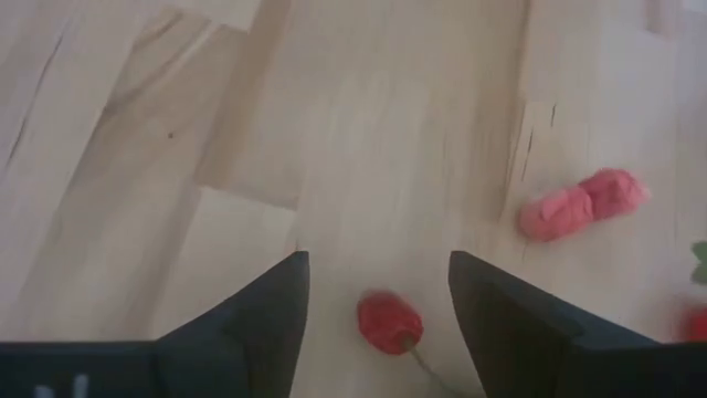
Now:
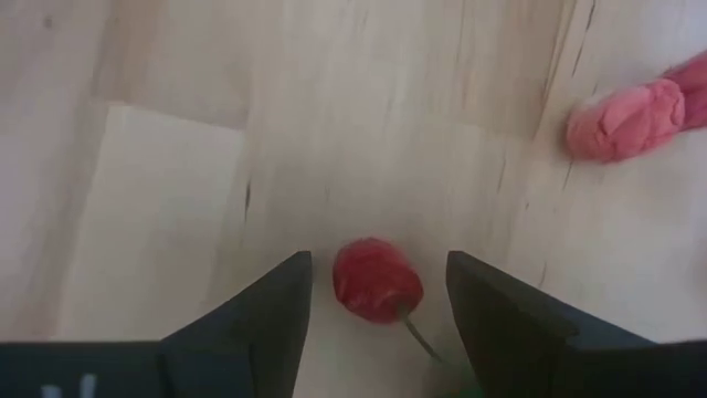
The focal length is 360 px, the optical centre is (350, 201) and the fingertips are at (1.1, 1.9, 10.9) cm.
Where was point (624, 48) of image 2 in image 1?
[554, 163]
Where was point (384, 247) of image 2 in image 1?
[393, 296]
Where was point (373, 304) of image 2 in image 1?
[387, 338]
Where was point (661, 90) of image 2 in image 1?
[574, 192]
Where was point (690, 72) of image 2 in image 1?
[593, 182]
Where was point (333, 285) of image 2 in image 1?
[356, 322]
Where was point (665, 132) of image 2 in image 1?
[581, 220]
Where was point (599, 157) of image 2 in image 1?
[542, 237]
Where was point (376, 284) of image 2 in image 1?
[388, 323]
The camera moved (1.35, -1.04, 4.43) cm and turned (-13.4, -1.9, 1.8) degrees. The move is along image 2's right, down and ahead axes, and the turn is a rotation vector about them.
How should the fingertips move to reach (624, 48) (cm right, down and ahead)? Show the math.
In image 1: (554, 163)
Lens distortion: small
Without the rotation = (554, 163) rotated by (13.4, 1.9, -1.8) degrees = (580, 65)
Parallax in x = 580 - 624 = -44 px
Pixels from centre = 580 - 350 = 230 px
Depth = (focal length * move right - pixels from centre * move ahead) / parallax = (360 * 1.35 - 230 * 4.43) / (-44) = (486 - 1018.9) / (-44) = -532.9 / (-44) = 12.1 cm
Right of the camera = (x - centre x) * depth / focal length = (624 - 350) * 12.1 / 360 = 9.2 cm
Down from the camera = (y - centre y) * depth / focal length = (48 - 201) * 12.1 / 360 = -5.1 cm
From the fingertips = (right, down, depth) - fingertips = (9.2, -5.1, 12.1) - (1.1, 1.9, 10.9) = (8.1, -7.0, 1.2) cm
Between the fingers? no
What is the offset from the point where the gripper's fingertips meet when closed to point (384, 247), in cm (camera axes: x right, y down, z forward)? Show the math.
In image 1: (393, 296)
Lens distortion: small
Without the rotation = (393, 296) rotated by (13.4, 1.9, -1.8) degrees = (405, 208)
Parallax in y = 208 - 247 = -39 px
Pixels from centre = 208 - 201 = 7 px
Depth = (focal length * move down - pixels from centre * move ahead) / parallax = (360 * (-1.04) - 7 * 4.43) / (-39) = (-374.4 - 31.01) / (-39) = -405.41 / (-39) = 10.4 cm
Right of the camera = (x - centre x) * depth / focal length = (384 - 350) * 10.4 / 360 = 1.0 cm
Down from the camera = (y - centre y) * depth / focal length = (247 - 201) * 10.4 / 360 = 1.3 cm
From the fingertips = (right, down, depth) - fingertips = (1.0, 1.3, 10.4) - (1.1, 1.9, 10.9) = (-0.1, -0.6, -0.5) cm
Between the fingers? yes
